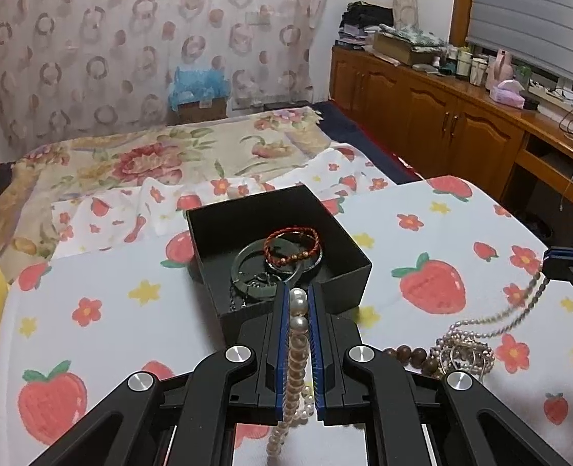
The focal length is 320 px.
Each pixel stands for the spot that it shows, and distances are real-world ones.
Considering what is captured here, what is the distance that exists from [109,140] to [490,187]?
1699 millimetres

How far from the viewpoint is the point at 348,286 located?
25.1cm

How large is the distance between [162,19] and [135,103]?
0.565 m

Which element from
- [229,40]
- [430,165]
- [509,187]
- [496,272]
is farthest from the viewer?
[229,40]

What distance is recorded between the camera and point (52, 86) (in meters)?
1.397

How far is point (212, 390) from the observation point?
68 millimetres

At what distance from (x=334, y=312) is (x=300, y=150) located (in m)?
0.940

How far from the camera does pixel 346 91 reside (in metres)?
2.054

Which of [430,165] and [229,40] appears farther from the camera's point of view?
[229,40]

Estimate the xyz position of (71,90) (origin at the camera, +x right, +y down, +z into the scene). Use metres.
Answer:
(-1.355, -0.854, 1.476)

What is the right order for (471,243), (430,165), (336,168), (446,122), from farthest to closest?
(430,165), (446,122), (336,168), (471,243)

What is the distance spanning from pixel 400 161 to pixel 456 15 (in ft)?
4.097

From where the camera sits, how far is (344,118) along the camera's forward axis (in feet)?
4.377

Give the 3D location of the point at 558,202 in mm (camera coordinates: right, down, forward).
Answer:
(1182, -111, 989)

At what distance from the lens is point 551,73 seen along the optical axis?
1.041 metres

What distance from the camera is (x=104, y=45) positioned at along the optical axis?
55.60 inches

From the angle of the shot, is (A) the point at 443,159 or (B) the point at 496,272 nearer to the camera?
(B) the point at 496,272

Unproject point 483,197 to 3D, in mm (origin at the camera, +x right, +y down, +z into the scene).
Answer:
(314, -53, 430)

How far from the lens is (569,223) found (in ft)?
2.956

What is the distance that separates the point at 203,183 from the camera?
2.895 feet

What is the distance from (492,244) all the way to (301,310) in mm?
361

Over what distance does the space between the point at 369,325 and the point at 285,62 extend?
206.1 centimetres

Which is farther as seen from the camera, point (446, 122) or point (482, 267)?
point (446, 122)
